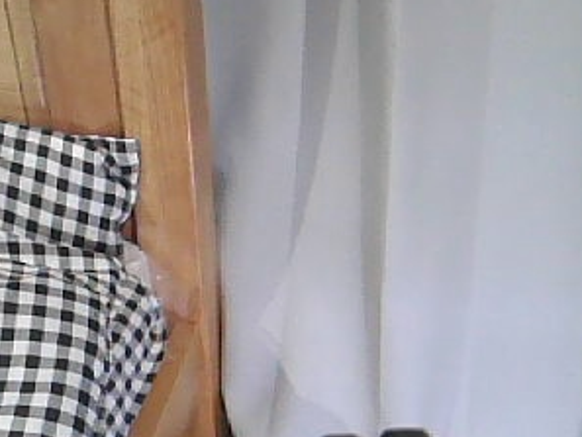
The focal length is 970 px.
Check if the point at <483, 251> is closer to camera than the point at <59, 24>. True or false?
False

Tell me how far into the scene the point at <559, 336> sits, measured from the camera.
1.004 meters

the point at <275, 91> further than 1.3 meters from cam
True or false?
False

